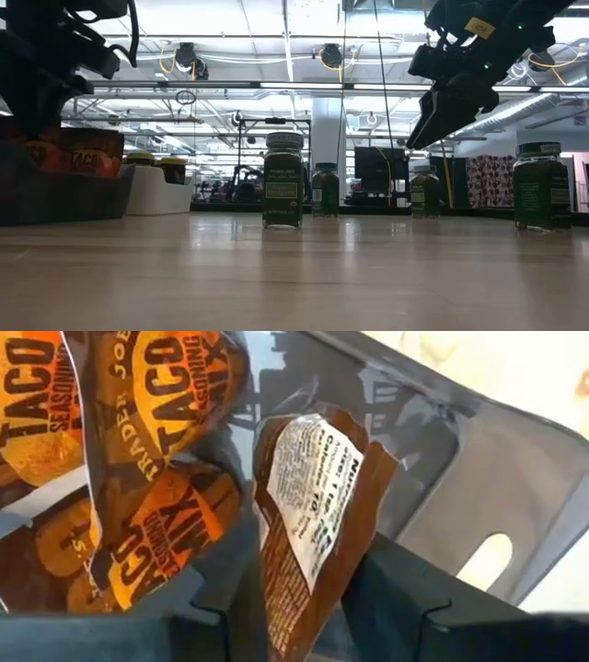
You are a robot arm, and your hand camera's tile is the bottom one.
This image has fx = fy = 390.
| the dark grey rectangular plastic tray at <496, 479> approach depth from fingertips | 89 mm |
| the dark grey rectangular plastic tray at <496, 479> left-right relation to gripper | right |
